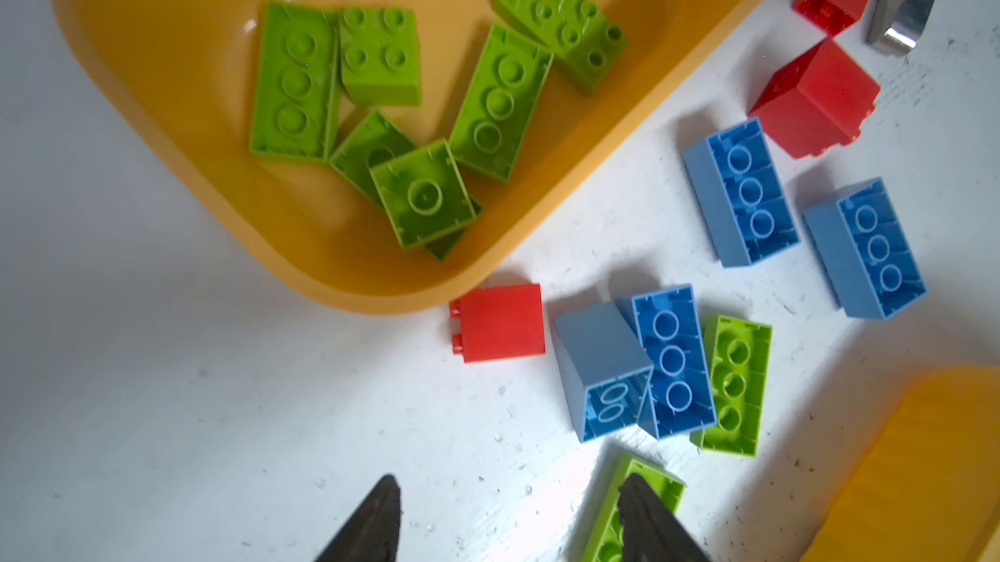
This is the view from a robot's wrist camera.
Would pushing the blue lego at (853, 225) toward the gripper mean moving it leftward in the camera's view?
[A] no
[B] yes
Answer: B
Would light from a torch held at the blue lego at (853, 225) have to travel left or right across the picture to reach the green lego at (542, 5)?
[A] left
[B] right
Answer: A
Suppose the image is a map with north at the bottom. Is the green brick at (512, 70) north of the blue lego at (853, 225)?
[A] yes
[B] no
Answer: B
